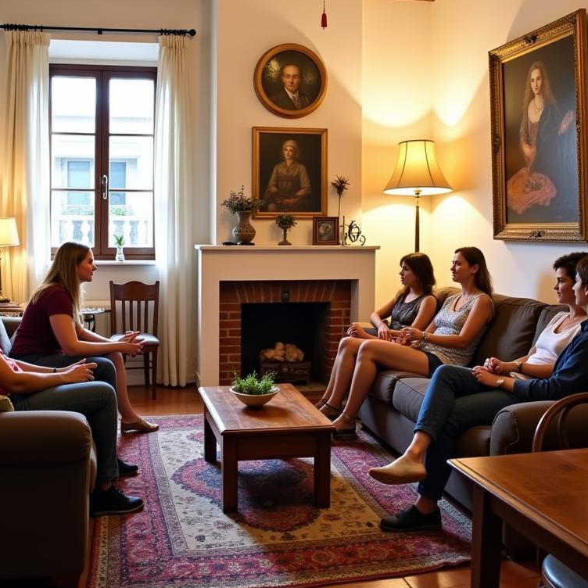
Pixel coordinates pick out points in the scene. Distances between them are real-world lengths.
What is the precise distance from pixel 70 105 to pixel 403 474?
4.13 meters

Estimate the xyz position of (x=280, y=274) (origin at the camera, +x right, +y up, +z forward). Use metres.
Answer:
(-0.10, 0.14, 5.00)

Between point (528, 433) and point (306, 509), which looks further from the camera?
point (306, 509)

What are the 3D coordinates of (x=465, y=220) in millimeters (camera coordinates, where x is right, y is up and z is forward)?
(1239, 531, 5017)

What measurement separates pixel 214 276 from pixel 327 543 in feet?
8.33

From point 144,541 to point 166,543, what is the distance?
9 cm

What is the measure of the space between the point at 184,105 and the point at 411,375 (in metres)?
2.83

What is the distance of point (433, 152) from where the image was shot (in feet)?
16.6

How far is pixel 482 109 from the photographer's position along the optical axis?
4.77 metres

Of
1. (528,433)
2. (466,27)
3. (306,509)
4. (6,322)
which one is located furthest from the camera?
(466,27)

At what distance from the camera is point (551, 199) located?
155 inches

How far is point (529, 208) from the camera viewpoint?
13.6 ft

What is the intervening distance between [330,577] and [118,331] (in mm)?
3193

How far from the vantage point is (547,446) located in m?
2.54

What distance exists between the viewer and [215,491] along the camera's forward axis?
10.6 feet

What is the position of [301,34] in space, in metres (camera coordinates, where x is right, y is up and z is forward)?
(0.06, 1.94, 5.10)

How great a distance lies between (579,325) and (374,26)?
3.39m

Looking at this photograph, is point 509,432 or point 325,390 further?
point 325,390

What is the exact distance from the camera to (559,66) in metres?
3.82

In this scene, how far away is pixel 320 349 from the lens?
547 cm

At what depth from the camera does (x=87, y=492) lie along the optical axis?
2411 millimetres

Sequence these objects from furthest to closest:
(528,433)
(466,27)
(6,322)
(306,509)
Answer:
(466,27)
(6,322)
(306,509)
(528,433)

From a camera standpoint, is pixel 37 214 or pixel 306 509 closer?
pixel 306 509
